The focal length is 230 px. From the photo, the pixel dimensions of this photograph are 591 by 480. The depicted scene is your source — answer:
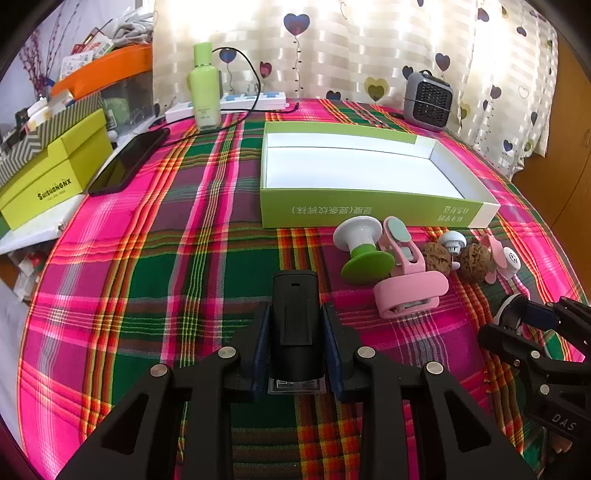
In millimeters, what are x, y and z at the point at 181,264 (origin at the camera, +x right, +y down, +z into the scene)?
(-80, 9, 146)

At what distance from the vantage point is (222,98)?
384 mm

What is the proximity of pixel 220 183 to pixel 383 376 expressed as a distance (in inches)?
8.02

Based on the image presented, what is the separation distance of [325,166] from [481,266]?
180 millimetres

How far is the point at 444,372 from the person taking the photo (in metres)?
0.059

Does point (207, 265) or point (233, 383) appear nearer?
point (233, 383)

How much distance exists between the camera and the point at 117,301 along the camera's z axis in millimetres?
123

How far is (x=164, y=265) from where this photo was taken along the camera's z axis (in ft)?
0.473

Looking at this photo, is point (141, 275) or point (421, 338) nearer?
point (421, 338)

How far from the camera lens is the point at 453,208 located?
161 millimetres

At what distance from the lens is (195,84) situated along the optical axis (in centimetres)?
24.9

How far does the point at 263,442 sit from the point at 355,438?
0.148 ft

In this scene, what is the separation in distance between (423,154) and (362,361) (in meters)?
0.310

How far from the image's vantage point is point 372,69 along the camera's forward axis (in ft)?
1.454

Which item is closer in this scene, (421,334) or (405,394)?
(405,394)

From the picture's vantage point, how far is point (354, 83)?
47.8 cm

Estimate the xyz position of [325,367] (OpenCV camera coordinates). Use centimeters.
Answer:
(1.5, 5.9, 10.3)

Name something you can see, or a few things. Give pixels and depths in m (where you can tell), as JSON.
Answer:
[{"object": "green-and-white spool", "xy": [364, 251], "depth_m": 0.127}, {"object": "heart-print curtain", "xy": [369, 48]}, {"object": "open green-and-white box", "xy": [369, 211]}, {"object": "plaid tablecloth", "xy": [185, 259], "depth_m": 0.149}, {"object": "dark phone", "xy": [129, 163], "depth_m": 0.230}]
